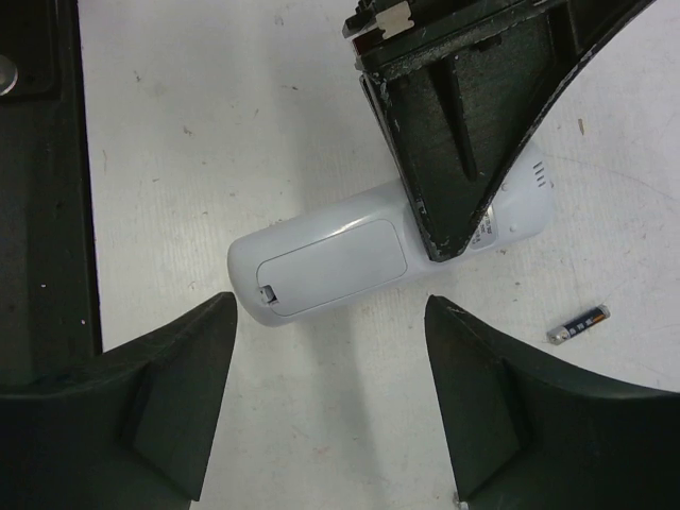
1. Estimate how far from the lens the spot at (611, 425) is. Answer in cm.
5.1cm.
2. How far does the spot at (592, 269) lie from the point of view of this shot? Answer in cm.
28.7cm.
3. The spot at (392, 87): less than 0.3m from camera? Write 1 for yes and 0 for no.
1
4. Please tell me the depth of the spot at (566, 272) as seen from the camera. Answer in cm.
28.5cm.
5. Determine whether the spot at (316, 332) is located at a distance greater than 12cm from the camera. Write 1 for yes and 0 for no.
1
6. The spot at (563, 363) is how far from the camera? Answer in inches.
3.4in.
